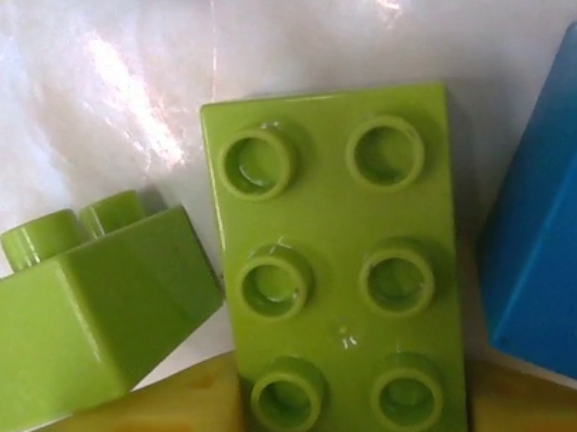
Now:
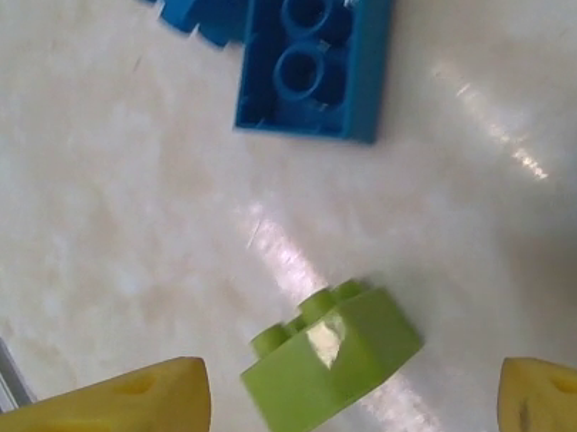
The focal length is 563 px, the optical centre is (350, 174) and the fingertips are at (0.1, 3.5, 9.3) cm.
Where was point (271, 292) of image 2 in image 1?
[2, 195]
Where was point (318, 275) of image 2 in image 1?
[77, 175]
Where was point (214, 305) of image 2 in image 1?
out of view
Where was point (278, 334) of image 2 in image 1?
out of view
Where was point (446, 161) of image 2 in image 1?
[302, 27]
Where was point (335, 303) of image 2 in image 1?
[70, 243]
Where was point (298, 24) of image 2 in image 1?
out of view
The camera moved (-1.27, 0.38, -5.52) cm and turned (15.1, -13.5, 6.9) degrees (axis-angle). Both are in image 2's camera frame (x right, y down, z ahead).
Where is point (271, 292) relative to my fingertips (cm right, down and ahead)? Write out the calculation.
In image 1: (2, 195)
Lens distortion: small
Corrected for the turn = (2, 195) rotated by (-15.1, 13.5, -6.9) degrees = (165, 371)
Disparity in x = 165 − 271 = -106 px
Pixels from centre = 165 − 350 = -185 px
Depth = (focal length × move right − pixels from centre × move ahead) ÷ disparity = (563 × (-1.27) − (-185) × (-5.52)) ÷ (-106) = (-715.01 − 1021.2) ÷ (-106) = -1736.21 ÷ (-106) = 16.4 cm
Right of the camera = (x − centre x) × depth ÷ focal length = (271 − 350) × 16.4 ÷ 563 = -2.3 cm
Down from the camera = (y − centre y) × depth ÷ focal length = (292 − 174) × 16.4 ÷ 563 = 3.4 cm
From the fingertips = (right, down, depth) − fingertips = (-2.3, 3.4, 16.4) − (0.1, 3.5, 9.3) = (-2.4, -0.1, 7.1) cm
Is that point where the fingertips would close? no
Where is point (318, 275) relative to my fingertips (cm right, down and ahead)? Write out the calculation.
In image 1: (77, 175)
Lens distortion: small
Corrected for the turn = (77, 175) rotated by (-15.1, 13.5, -6.9) degrees = (230, 345)
Disparity in x = 230 − 318 = -88 px
Pixels from centre = 230 − 350 = -120 px
Depth = (focal length × move right − pixels from centre × move ahead) ÷ disparity = (563 × (-1.27) − (-120) × (-5.52)) ÷ (-88) = (-715.01 − 662.4) ÷ (-88) = -1377.41 ÷ (-88) = 15.7 cm
Right of the camera = (x − centre x) × depth ÷ focal length = (318 − 350) × 15.7 ÷ 563 = -0.9 cm
Down from the camera = (y − centre y) × depth ÷ focal length = (275 − 174) × 15.7 ÷ 563 = 2.8 cm
From the fingertips = (right, down, depth) − fingertips = (-0.9, 2.8, 15.7) − (0.1, 3.5, 9.3) = (-1.0, -0.7, 6.4) cm
Is that point where the fingertips would close? no
